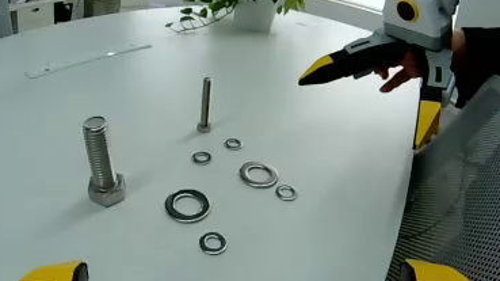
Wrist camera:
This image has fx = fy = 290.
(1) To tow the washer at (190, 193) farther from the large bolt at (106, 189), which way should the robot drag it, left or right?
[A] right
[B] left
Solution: [A] right
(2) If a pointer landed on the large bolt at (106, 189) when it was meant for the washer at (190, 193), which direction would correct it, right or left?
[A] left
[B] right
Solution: [B] right
